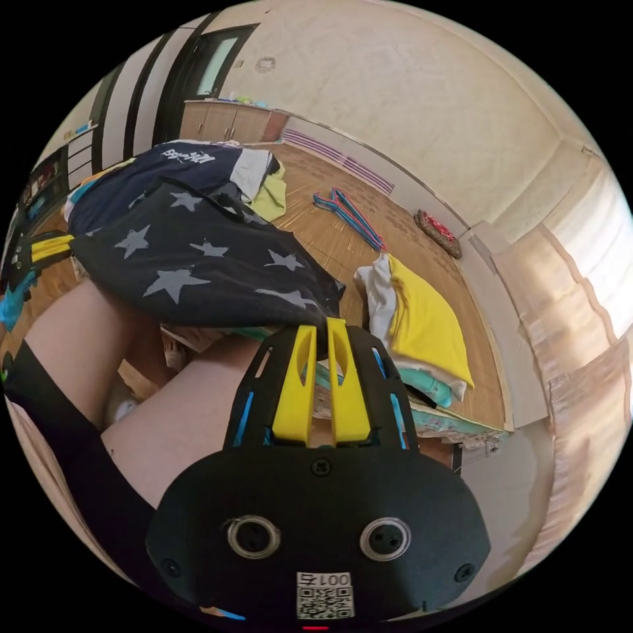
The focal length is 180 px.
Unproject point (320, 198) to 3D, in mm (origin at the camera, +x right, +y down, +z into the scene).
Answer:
(8, -476, 625)

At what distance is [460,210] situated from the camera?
4.577 ft

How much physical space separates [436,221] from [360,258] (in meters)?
1.628

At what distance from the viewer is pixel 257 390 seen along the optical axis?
72 mm

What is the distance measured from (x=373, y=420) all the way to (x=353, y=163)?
81.93 inches

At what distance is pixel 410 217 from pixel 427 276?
1.087 meters

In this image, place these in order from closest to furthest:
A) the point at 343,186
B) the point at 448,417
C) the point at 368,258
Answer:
the point at 448,417
the point at 368,258
the point at 343,186

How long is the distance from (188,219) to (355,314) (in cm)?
40.7

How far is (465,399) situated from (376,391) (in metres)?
0.640

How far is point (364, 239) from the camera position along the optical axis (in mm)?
674

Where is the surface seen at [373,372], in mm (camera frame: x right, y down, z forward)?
(25, 23, 80)

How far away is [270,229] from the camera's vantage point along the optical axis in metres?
0.374

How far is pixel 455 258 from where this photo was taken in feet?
4.908

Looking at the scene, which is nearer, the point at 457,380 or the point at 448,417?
the point at 457,380

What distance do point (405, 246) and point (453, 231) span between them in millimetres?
1367

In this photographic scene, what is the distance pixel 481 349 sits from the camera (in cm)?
70.7

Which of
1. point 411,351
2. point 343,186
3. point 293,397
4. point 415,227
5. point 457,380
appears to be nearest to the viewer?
point 293,397

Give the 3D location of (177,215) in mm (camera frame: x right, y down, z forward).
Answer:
(-273, -205, 260)

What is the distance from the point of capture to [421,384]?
0.314 metres

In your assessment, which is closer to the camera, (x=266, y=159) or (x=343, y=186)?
(x=266, y=159)

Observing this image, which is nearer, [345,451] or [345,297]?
[345,451]

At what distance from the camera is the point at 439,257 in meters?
1.170

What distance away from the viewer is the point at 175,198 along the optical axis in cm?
26.6
